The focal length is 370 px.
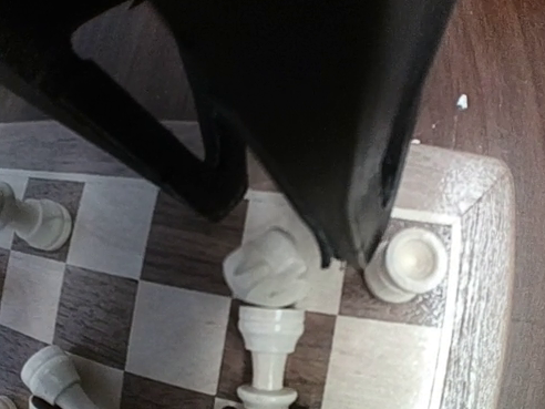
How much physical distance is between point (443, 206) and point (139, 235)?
0.095 metres

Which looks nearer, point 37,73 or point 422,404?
point 37,73

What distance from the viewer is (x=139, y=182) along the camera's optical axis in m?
0.119

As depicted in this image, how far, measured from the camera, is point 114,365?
0.337ft

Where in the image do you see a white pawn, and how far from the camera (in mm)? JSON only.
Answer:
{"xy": [405, 264], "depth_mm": 72}

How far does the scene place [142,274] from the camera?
11.0 cm

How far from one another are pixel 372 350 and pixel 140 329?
6.9cm

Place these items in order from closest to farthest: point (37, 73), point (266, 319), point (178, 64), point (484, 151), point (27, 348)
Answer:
point (37, 73) < point (266, 319) < point (27, 348) < point (484, 151) < point (178, 64)

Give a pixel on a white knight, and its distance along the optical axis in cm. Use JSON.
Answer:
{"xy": [271, 266], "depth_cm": 7.1}

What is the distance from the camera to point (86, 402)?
91 mm

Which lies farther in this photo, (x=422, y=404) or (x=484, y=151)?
(x=484, y=151)

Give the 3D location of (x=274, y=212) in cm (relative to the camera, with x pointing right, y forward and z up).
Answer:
(0.0, 11.0, -0.2)

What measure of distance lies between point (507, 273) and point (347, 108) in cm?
9.7

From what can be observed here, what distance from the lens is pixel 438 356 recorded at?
0.302 ft

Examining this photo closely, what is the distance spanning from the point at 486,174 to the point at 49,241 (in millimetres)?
145

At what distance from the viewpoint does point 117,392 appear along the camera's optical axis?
0.100 meters

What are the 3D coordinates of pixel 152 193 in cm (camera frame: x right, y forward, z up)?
(-3.9, 11.7, 0.4)

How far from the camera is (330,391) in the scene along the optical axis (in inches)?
3.68

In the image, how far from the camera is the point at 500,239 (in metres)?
0.099

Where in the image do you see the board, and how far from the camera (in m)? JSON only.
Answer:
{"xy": [383, 368], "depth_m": 0.093}
